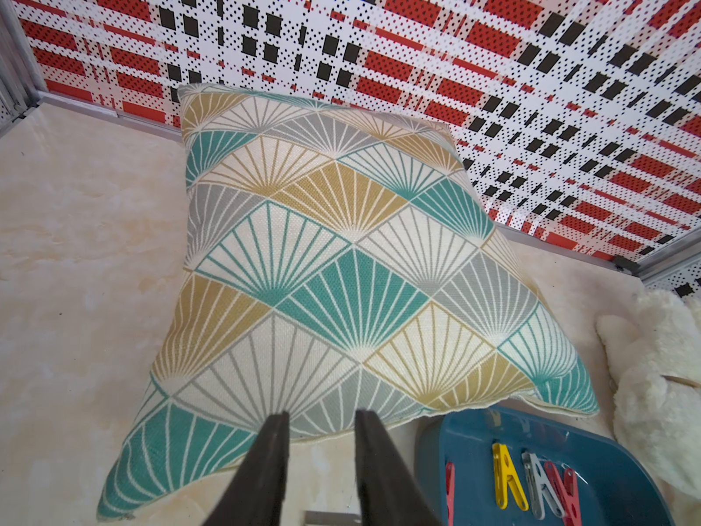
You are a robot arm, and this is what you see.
1. In a 180-degree rotated copy of this photo, is the gripper to the left of the grey clothespin seen at (x=541, y=490)?
no
2. If this image were rotated 180 degrees, which side of the gripper would the yellow clothespin seen at (x=506, y=479) be on, left or right?
left
3. Which way, left or right, should a helper shove the grey clothespin seen at (x=541, y=490), as seen by the camera, so the gap between it and the gripper grows?
right
